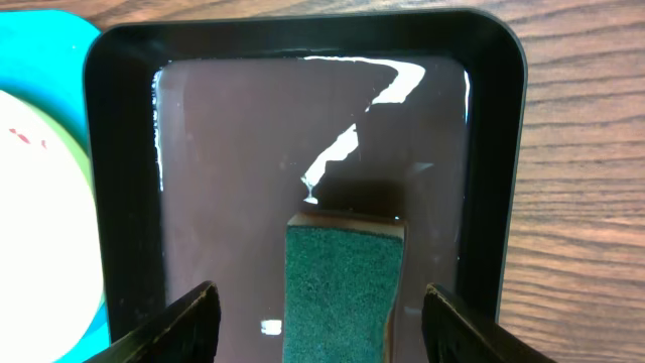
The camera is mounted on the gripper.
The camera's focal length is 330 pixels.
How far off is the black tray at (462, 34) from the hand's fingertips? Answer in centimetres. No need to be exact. 12 centimetres
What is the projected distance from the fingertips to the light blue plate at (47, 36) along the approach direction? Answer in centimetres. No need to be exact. 13 centimetres
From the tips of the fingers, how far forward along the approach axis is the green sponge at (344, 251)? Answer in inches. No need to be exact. 2 inches
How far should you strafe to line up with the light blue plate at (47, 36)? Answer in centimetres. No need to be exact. 16 centimetres left
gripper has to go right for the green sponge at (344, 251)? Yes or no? yes
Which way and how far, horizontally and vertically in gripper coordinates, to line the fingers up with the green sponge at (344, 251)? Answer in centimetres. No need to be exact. 1 centimetre right / 2 centimetres down
